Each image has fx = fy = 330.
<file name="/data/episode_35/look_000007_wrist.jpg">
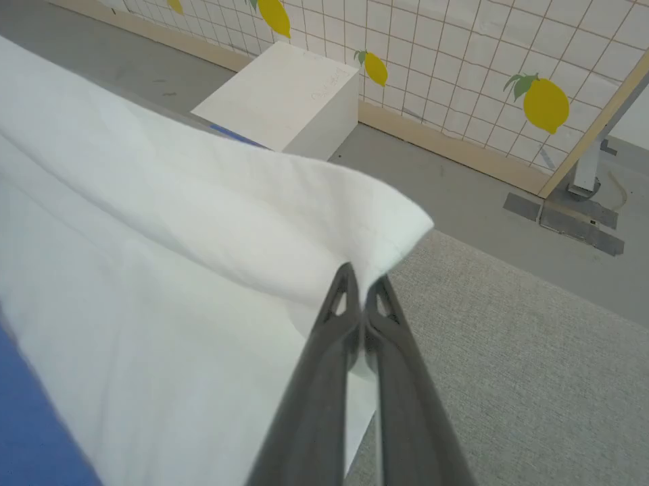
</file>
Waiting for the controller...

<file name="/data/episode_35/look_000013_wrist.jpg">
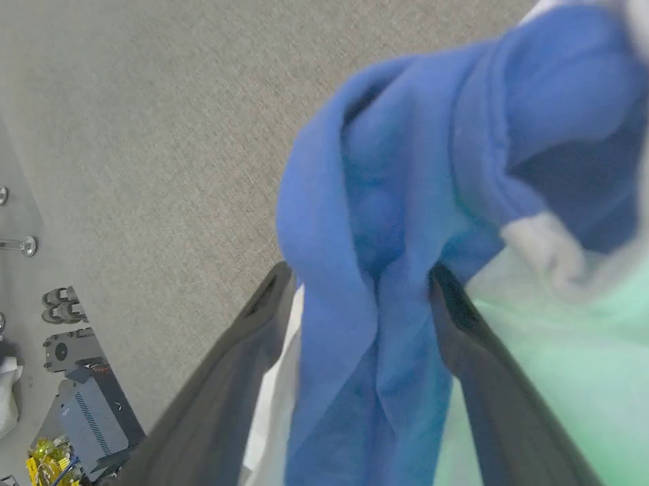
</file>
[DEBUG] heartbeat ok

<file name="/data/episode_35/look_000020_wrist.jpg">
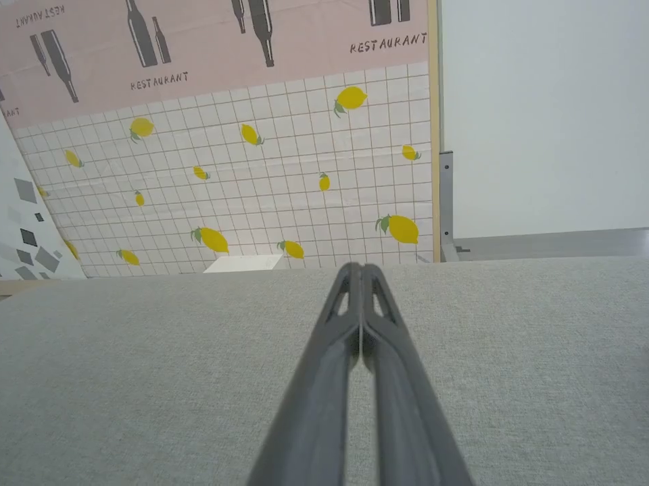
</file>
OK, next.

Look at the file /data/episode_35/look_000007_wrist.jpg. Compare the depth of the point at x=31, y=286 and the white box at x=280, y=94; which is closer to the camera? The point at x=31, y=286.
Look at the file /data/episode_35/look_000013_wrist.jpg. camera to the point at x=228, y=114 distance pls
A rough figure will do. Approx. 0.17 metres.
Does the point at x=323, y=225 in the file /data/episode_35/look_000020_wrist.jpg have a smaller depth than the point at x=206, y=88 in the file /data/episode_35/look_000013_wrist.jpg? No.
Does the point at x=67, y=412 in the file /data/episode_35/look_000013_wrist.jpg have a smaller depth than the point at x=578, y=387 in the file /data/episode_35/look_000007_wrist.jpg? No.
